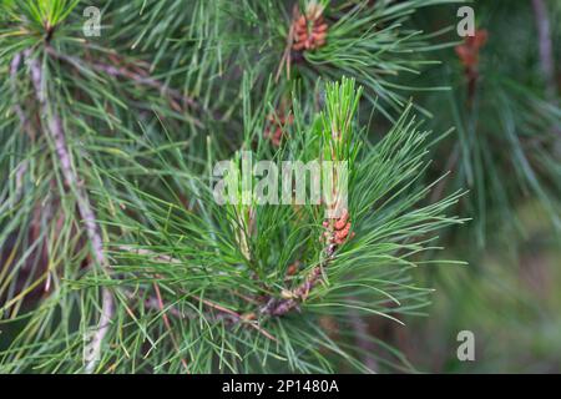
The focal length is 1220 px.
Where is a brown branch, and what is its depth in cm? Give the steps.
Location: (81, 202)
Opposite edges: (36, 60), (91, 372)
Size in pixels = √((91 − 36)² + (372 − 60)²) = 317 px
Real size ≈ 25.1 cm
Depth = focal length × real size / size in pixels = 1220 × 25.1 / 317 = 96.6 cm
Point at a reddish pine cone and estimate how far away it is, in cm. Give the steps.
Location: (309, 30)
Opposite edges: (302, 50), (318, 6)
Size in pixels = √((318 − 302)² + (50 − 6)²) = 47 px
Real size ≈ 3.7 cm
Depth = focal length × real size / size in pixels = 1220 × 3.7 / 47 = 96.0 cm
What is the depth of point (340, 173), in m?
0.820
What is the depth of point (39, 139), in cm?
101.6
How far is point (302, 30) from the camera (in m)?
0.983
